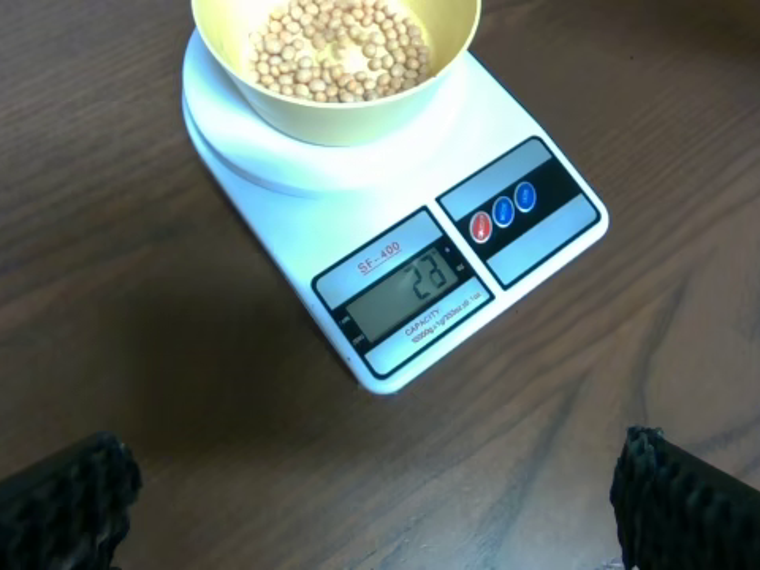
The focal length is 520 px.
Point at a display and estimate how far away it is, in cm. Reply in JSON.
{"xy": [423, 279], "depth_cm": 23.9}
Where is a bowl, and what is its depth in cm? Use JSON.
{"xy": [320, 124], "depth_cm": 20.9}
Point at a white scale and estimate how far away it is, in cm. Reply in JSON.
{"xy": [415, 227], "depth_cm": 24.4}
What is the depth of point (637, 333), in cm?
25.4
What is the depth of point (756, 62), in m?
0.32
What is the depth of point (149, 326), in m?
0.24
